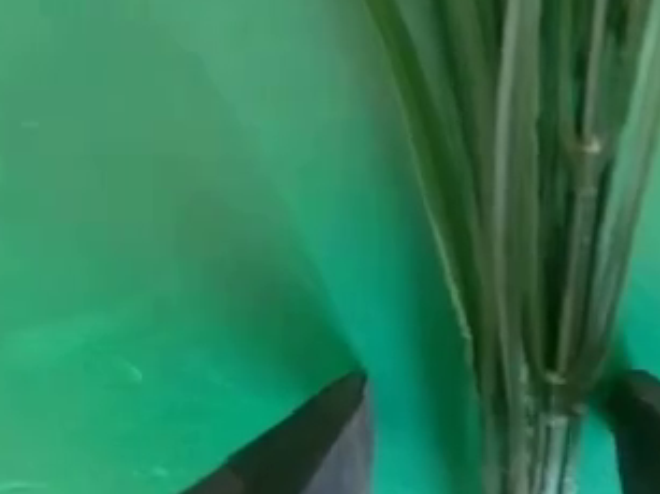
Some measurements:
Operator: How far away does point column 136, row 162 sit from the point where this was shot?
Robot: Maybe 4.1 in.
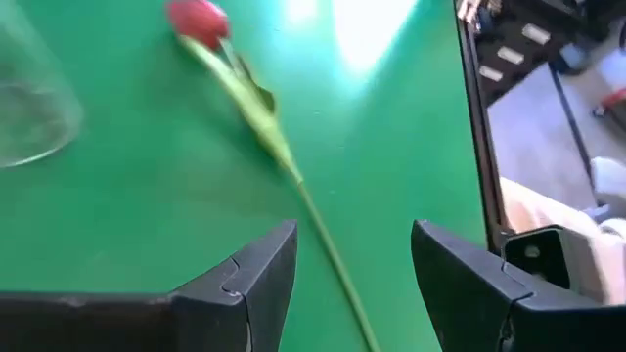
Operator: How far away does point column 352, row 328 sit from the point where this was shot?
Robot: Maybe 7.2 in.
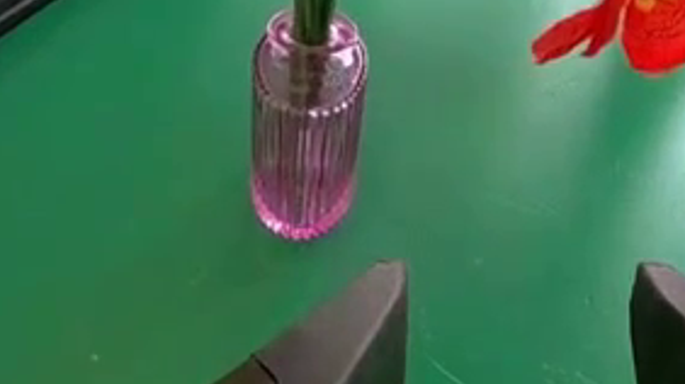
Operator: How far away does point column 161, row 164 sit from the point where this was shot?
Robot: Maybe 14.0 in.
